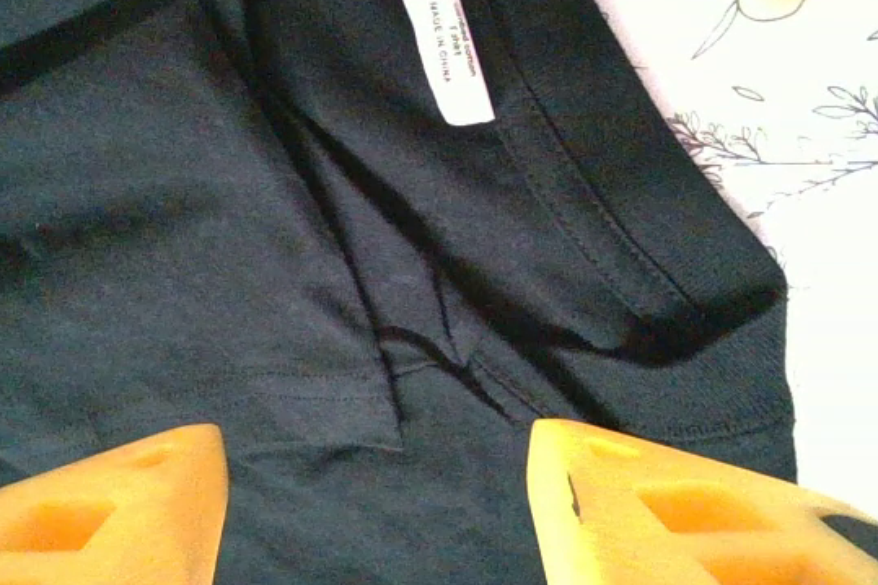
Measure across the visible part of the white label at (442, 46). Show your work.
Physical span ≈ 1.1 cm
Edge pixels: (419, 54), (471, 37)
Span in the image = √((471 − 419)² + (54 − 37)²) = 55 px
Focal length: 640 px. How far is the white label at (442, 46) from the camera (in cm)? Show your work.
Depth = focal length × physical span ÷ span in the image = 640 × 1.1 ÷ 55 = 12.8 cm
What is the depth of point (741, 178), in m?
0.122
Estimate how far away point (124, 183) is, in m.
0.169
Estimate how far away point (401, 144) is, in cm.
14.7
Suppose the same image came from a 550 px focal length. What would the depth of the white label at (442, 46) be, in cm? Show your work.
Depth = focal length × physical span ÷ span in the image = 550 × 1.1 ÷ 55 = 11.0 cm
